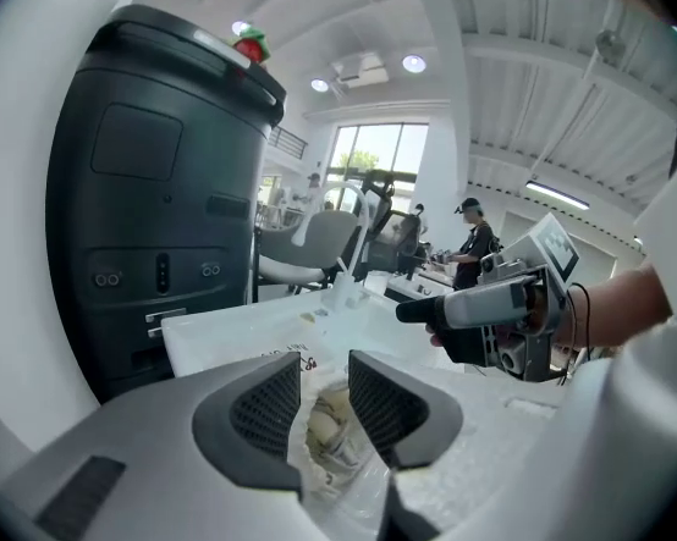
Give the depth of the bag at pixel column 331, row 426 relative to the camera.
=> 0.7 feet
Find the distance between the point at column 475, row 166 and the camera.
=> 9.4 feet
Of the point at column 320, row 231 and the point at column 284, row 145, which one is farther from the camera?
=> the point at column 284, row 145
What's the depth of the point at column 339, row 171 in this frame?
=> 19.1 feet
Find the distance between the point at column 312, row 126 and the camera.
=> 18.8 feet
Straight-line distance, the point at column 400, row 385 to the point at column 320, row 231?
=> 2.3 feet
